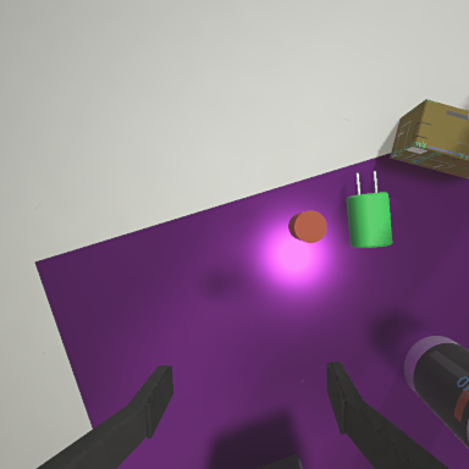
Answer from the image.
What is the fingertip distance to the cylinder at (308, 226), in cm? Leave out the unit.
9.8
gap between jaw tips and the charger at (369, 216), in cm? Leave out the unit.
13.1
Alignment to the box at (453, 141), two components please: lateral and vertical. In cm, please. Leave out the unit. Count right and down as positive.
[13.1, -12.4]
Camera view: the spot at pixel (236, 440) left or right of the gripper?
left
